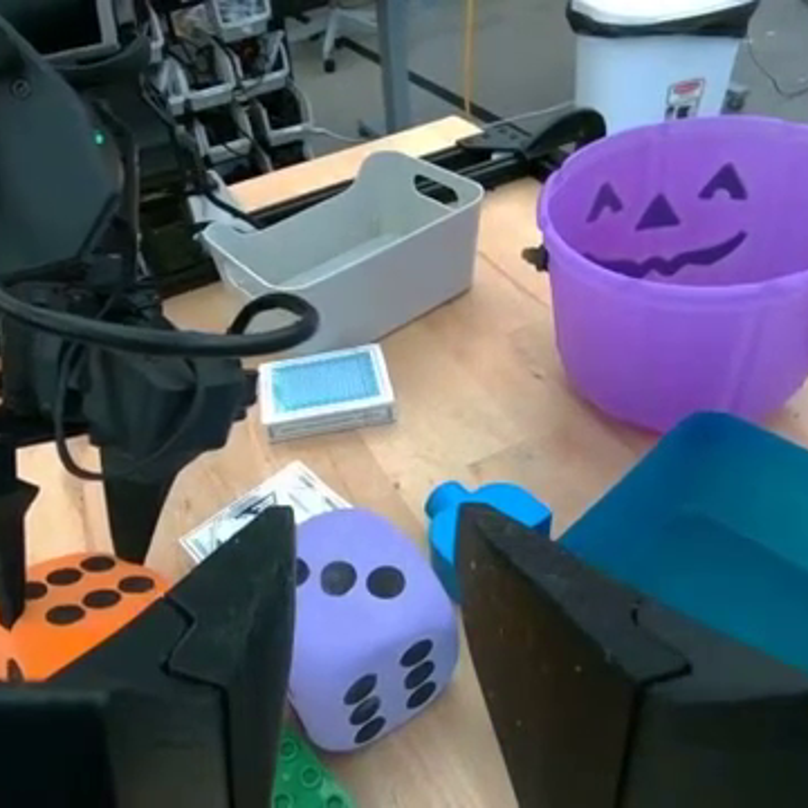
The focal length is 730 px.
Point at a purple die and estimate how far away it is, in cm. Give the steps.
Pixel: (375, 627)
Endpoints: (373, 515), (373, 739)
Size in the image = 739 - 515 = 224 px
Real size ≈ 10.1 cm
Depth = focal length × real size / size in the image = 730 × 10.1 / 224 = 32.9 cm
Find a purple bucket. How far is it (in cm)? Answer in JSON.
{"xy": [714, 216], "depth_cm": 48.2}
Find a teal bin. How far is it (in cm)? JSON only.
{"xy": [788, 551], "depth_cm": 37.4}
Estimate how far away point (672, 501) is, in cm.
40.0
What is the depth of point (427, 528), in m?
0.43
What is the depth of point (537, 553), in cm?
8.5
